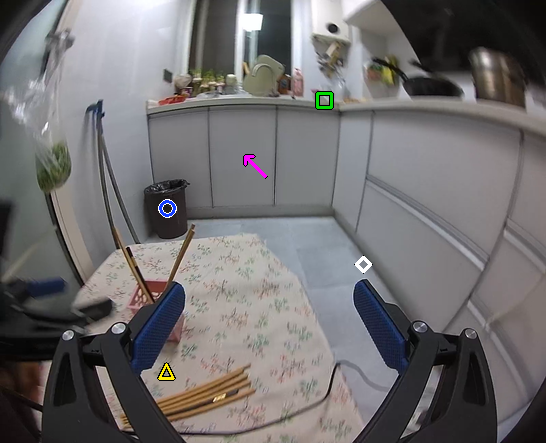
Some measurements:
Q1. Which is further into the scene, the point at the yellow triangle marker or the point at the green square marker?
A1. point at the green square marker

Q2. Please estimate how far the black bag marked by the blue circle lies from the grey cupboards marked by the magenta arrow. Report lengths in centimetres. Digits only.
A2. 55

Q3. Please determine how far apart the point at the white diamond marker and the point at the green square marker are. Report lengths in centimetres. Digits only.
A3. 124

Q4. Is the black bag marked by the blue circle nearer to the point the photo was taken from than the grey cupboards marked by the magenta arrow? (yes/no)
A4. Yes

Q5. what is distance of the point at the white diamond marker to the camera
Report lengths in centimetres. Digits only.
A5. 97

